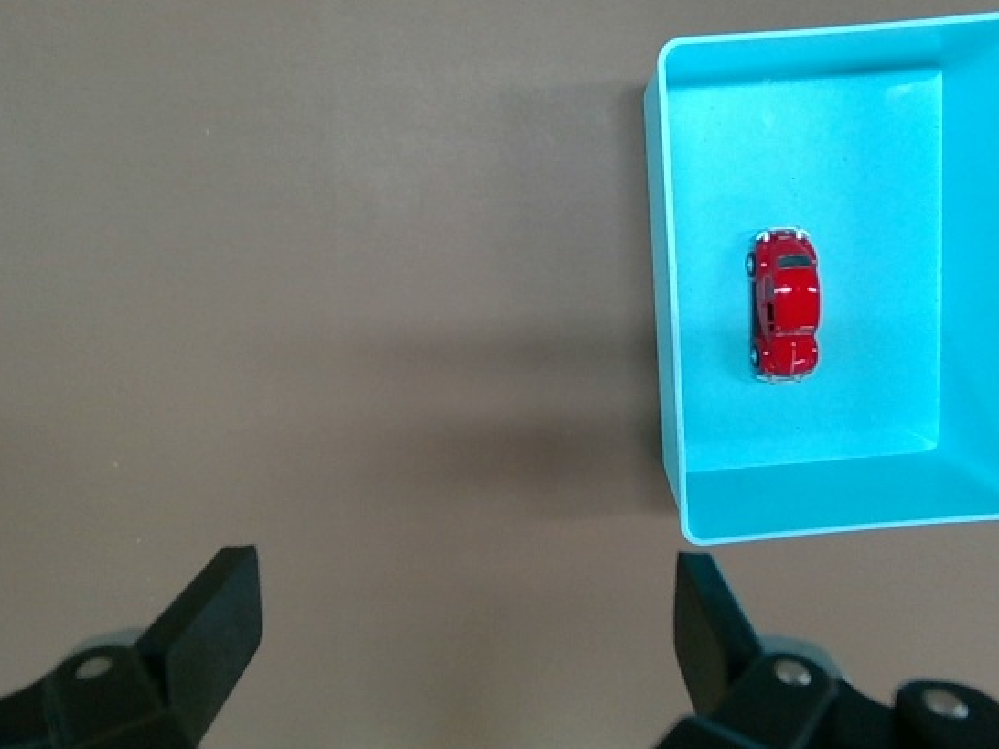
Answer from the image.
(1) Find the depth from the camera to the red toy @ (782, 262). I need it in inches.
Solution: 19.6 in
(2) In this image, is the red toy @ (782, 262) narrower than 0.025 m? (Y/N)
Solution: N
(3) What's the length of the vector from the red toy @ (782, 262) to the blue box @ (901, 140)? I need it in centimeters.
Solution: 13.8 cm
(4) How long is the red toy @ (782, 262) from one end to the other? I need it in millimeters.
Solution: 110 mm
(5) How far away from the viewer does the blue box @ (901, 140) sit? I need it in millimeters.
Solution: 524 mm
